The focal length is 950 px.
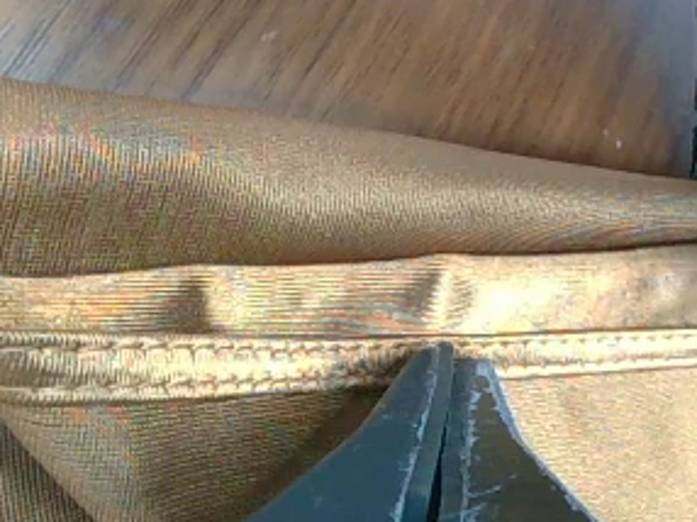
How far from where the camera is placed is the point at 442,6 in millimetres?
160

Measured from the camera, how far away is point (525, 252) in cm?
15.6

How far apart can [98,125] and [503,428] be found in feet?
0.215

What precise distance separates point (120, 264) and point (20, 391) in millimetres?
20

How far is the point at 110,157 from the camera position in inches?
5.12

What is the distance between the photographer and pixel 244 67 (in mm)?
145

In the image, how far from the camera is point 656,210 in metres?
0.162

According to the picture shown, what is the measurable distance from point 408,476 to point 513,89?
0.092 metres

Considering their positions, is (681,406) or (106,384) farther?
(681,406)

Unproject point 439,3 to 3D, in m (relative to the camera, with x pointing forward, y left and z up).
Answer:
(0.160, -0.016, 0.044)

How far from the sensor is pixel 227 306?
13.6cm

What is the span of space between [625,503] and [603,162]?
0.206 ft

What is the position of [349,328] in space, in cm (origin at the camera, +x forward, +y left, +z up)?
(14.3, -0.1, -1.0)

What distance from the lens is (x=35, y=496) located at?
0.426 feet

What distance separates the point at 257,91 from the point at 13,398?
0.054 metres

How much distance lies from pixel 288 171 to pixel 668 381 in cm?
8.0

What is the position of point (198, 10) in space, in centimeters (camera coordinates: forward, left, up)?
(14.2, 2.1, 3.6)

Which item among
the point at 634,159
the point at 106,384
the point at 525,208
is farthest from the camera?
the point at 634,159

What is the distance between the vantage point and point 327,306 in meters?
0.142

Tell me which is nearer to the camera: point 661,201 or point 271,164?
point 271,164

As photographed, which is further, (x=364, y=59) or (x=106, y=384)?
(x=364, y=59)

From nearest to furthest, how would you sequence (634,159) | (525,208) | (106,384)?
(106,384) < (525,208) < (634,159)

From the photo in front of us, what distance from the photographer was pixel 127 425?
130mm
